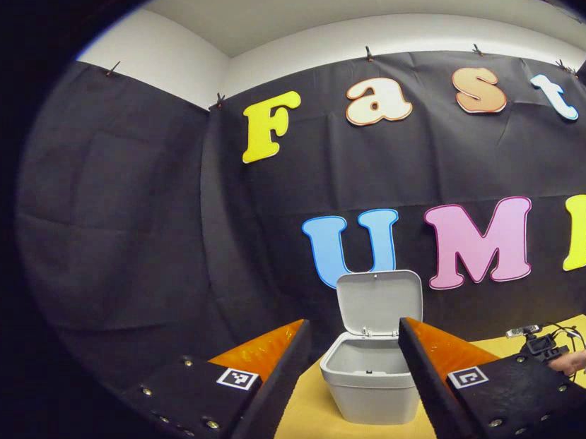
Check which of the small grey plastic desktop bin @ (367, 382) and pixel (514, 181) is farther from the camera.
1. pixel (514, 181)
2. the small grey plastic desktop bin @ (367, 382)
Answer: 1
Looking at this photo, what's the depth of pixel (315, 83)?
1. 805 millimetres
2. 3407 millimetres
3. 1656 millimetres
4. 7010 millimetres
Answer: 1
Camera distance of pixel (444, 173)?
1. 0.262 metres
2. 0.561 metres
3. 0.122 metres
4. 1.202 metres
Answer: 2
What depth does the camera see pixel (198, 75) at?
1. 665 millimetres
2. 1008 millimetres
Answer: 2
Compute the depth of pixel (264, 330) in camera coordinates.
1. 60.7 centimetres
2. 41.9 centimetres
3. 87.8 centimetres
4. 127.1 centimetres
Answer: 3
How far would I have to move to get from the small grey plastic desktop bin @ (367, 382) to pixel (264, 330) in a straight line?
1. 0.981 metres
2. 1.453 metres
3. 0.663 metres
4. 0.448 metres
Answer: 3
